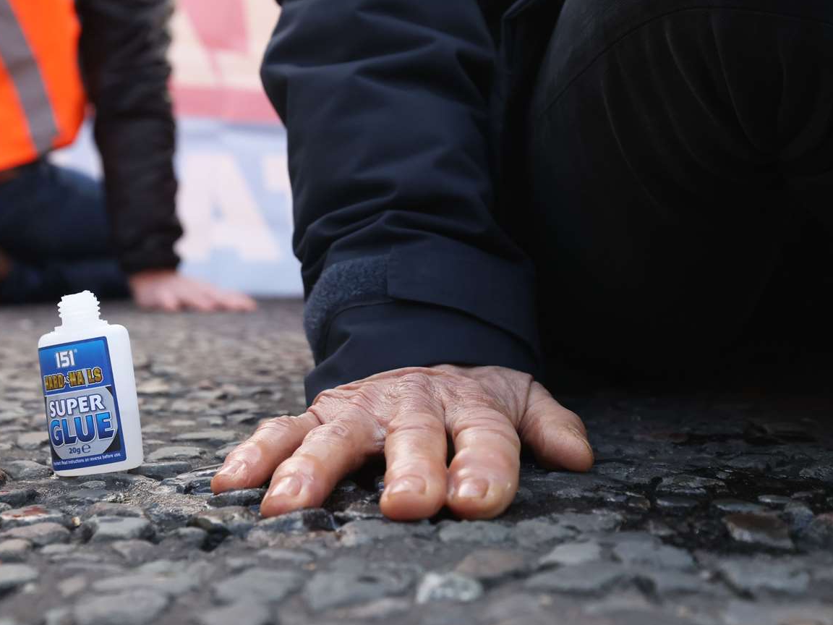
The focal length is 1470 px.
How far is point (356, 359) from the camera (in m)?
0.731
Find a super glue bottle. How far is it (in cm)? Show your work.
Pixel: (89, 392)
Endpoints: (77, 294), (98, 472)
Apparent size = √((98 − 77)² + (472 − 294)²) = 179 px
Actual size ≈ 8.8 cm
Distance from the camera = focal length × actual size / apparent size = 1470 × 8.8 / 179 = 72.3 cm
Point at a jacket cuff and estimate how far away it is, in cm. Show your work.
Pixel: (420, 312)
Endpoints: (306, 325), (533, 299)
Apparent size = √((533 − 306)² + (325 − 299)²) = 228 px
Actual size ≈ 11.5 cm
Distance from the camera = focal length × actual size / apparent size = 1470 × 11.5 / 228 = 74.1 cm
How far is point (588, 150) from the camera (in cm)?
79.1
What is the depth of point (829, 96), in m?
0.674
